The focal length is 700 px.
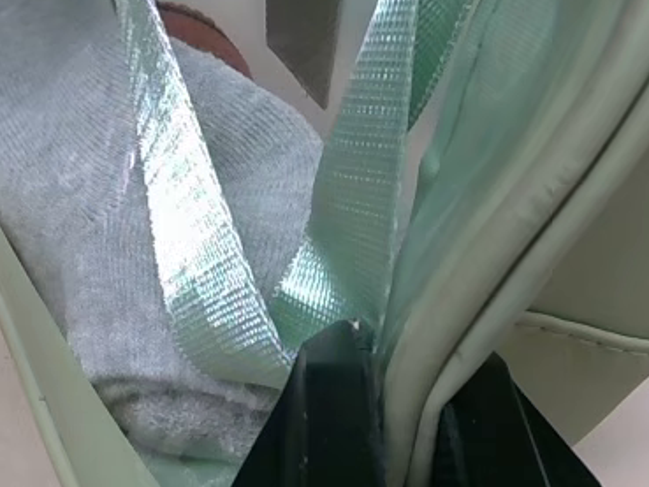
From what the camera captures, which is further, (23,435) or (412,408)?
(23,435)

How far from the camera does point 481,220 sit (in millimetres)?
65

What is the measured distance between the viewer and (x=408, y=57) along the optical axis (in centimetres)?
8.9

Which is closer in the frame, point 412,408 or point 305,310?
point 412,408

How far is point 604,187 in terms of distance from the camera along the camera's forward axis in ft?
0.207

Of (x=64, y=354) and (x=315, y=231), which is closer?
(x=315, y=231)

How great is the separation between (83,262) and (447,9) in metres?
0.088

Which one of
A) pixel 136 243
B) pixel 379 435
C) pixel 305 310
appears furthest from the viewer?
pixel 136 243

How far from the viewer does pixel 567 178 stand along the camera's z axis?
0.205ft

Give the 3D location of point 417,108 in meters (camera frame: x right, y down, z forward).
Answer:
(0.012, -0.017, 0.090)

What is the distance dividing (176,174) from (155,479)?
0.184ft

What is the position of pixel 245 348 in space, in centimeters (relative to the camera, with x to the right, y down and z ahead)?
(-1.2, 1.6, 10.5)

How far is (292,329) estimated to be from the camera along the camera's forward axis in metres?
0.104

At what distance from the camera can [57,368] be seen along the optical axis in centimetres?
14.2

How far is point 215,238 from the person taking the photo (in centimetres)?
10.9

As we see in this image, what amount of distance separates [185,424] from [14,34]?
0.121 m

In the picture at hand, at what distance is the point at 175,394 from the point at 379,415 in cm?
6.1

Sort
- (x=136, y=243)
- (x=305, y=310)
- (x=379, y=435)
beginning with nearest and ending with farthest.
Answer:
(x=379, y=435), (x=305, y=310), (x=136, y=243)

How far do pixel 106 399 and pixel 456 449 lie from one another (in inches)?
3.32

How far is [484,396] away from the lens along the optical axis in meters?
0.070

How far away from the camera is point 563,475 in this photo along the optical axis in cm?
6.4

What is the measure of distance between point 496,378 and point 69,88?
0.129 meters

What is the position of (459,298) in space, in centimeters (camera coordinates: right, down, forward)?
(1.3, 0.5, 6.6)
